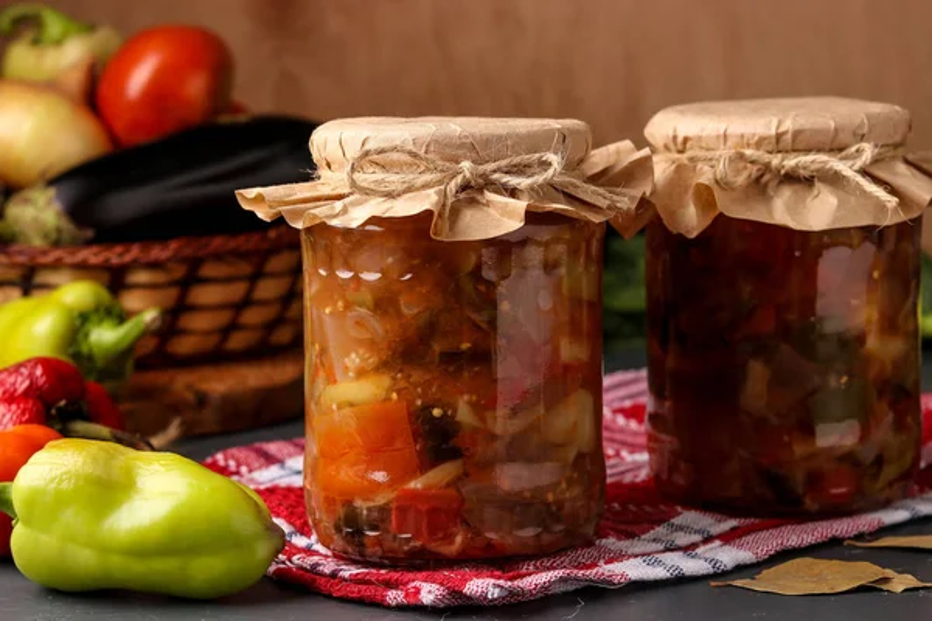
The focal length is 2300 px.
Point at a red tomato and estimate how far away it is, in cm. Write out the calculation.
Location: (165, 83)
Edges: (100, 114), (229, 52)
Span in the image = √((229 − 100)² + (114 − 52)²) = 143 px
Physical span ≈ 5.9 cm
Depth = focal length × physical span ÷ span in the image = 2300 × 5.9 ÷ 143 = 94.9 cm
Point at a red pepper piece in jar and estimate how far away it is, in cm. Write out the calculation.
Location: (365, 451)
Edges: (316, 469), (410, 432)
Span in the image = √((410 − 316)² + (469 − 432)²) = 101 px
Physical span ≈ 3.0 cm
Depth = focal length × physical span ÷ span in the image = 2300 × 3.0 ÷ 101 = 68.3 cm
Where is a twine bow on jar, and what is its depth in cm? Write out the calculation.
Location: (472, 177)
Edges: (326, 174), (637, 193)
Span in the image = √((637 − 326)² + (193 − 174)²) = 312 px
Physical span ≈ 8.9 cm
Depth = focal length × physical span ÷ span in the image = 2300 × 8.9 ÷ 312 = 65.6 cm
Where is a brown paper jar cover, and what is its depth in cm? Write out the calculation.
Location: (460, 148)
Edges: (236, 194), (650, 173)
Span in the image = √((650 − 236)² + (194 − 173)²) = 415 px
Physical span ≈ 11.9 cm
Depth = focal length × physical span ÷ span in the image = 2300 × 11.9 ÷ 415 = 66.0 cm
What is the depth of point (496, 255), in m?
0.662
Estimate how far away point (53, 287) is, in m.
0.892
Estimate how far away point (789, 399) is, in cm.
71.4
